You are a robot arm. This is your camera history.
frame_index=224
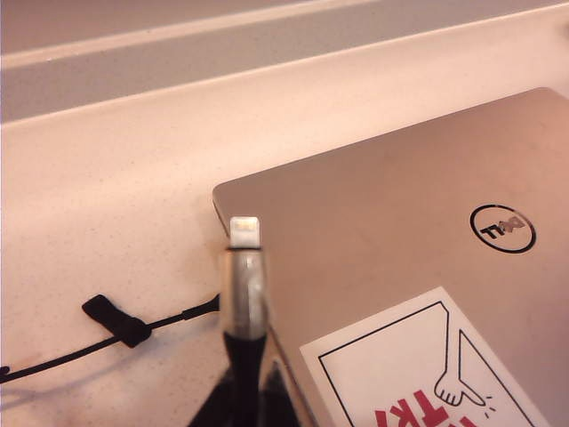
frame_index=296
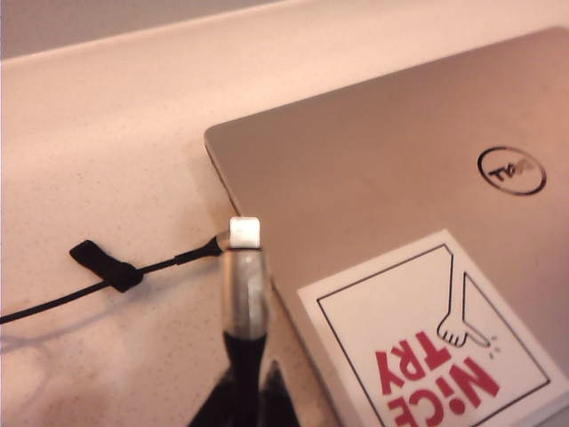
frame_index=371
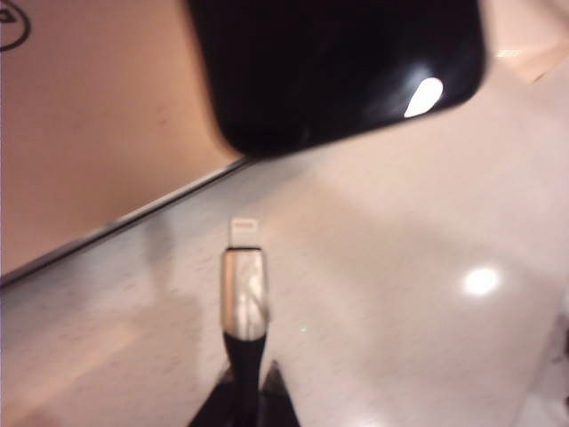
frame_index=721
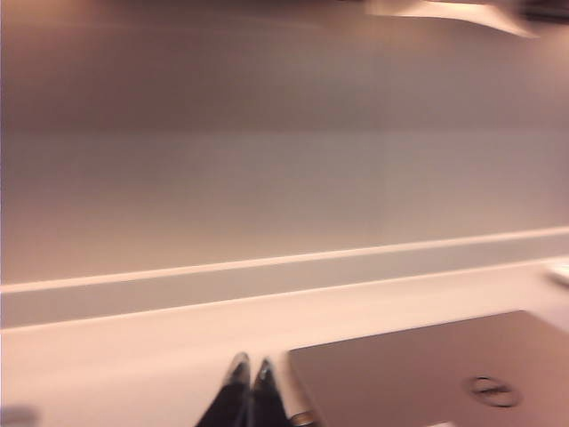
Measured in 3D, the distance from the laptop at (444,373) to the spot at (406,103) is fifteen inches.
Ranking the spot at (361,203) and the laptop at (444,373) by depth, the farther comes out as the spot at (361,203).
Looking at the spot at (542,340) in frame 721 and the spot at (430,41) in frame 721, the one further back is the spot at (430,41) in frame 721.
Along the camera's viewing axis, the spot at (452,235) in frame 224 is ten inches out.
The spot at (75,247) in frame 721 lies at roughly twenty inches from the camera.
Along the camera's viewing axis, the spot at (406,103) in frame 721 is twenty-three inches out.
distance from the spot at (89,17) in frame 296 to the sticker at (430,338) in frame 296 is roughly fourteen inches
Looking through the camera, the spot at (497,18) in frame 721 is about twenty-two inches away.
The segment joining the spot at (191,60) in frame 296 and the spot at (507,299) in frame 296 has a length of twelve inches.
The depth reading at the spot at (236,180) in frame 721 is twenty-one inches.
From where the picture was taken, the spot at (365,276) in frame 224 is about nine inches away.
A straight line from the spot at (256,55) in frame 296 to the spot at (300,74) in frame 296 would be two inches long.
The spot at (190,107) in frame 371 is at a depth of eight inches.
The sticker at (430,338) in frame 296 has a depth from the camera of seven inches.
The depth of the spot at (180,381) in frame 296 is eight inches.
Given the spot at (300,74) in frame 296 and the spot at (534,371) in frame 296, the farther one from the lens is the spot at (300,74) in frame 296.
